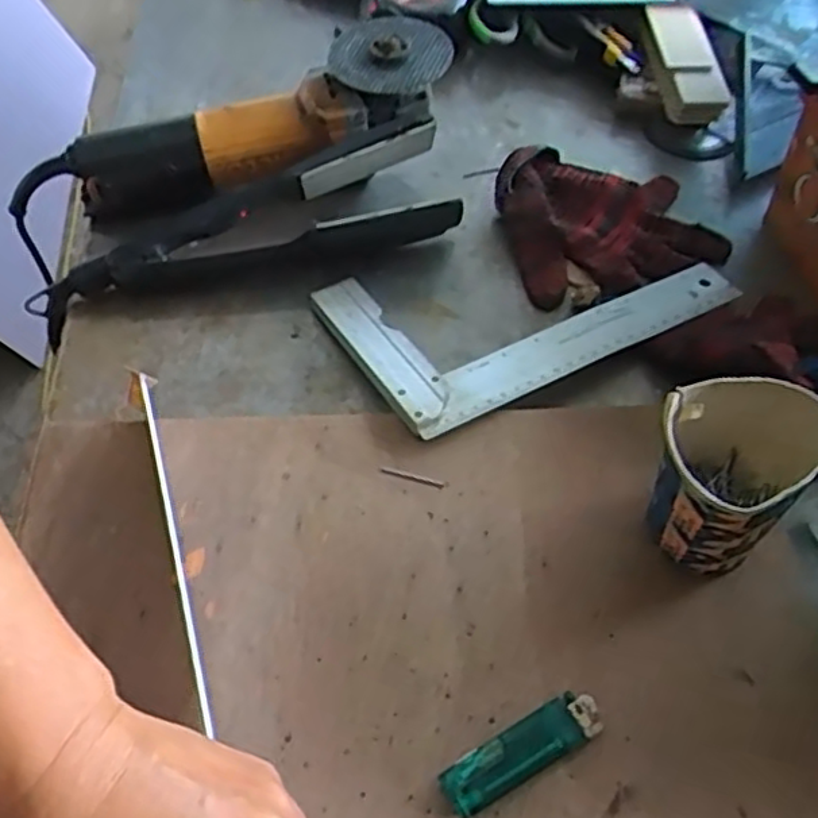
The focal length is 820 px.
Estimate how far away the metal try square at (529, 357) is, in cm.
55.0
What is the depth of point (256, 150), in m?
0.559
